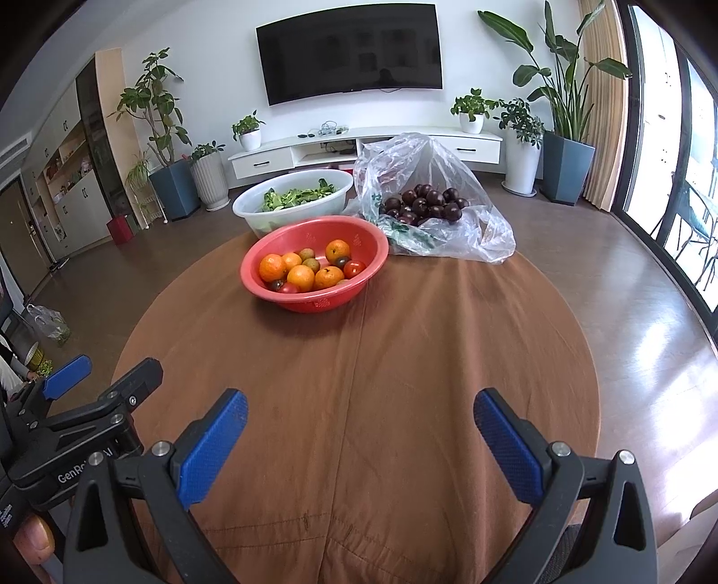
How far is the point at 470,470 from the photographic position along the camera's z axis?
0.181 m

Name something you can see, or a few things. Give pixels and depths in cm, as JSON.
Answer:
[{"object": "red colander bowl", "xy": [368, 237], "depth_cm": 37.5}, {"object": "brown cloth", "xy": [404, 359], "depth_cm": 28.2}]

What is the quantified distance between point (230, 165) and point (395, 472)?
2583 mm

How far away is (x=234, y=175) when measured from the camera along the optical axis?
2.090 m

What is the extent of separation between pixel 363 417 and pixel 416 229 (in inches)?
10.41

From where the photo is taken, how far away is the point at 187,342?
1.081 feet

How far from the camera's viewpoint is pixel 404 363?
27.8cm

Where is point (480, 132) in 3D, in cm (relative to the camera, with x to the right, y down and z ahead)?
(89.9, -133.2, 158.4)

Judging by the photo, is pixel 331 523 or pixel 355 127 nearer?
pixel 331 523

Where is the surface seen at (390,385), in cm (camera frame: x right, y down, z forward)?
(3.0, 7.2, 26.2)

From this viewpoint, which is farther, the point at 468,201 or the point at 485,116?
the point at 485,116

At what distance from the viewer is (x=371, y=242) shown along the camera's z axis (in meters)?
0.370

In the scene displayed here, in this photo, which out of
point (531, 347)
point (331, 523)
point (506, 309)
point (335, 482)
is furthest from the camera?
point (506, 309)

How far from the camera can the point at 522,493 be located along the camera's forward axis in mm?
60

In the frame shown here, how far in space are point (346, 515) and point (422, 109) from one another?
2349 millimetres

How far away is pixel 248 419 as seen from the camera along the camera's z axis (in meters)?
0.244

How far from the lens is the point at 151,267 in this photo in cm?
154.9

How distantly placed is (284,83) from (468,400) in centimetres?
235.6
